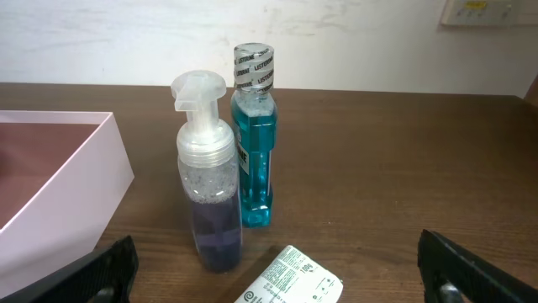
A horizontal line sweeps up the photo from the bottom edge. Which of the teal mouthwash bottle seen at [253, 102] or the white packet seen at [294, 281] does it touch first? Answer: the white packet
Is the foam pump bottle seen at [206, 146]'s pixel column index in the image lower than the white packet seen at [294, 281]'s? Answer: yes
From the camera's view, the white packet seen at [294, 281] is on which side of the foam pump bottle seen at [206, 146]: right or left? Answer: right
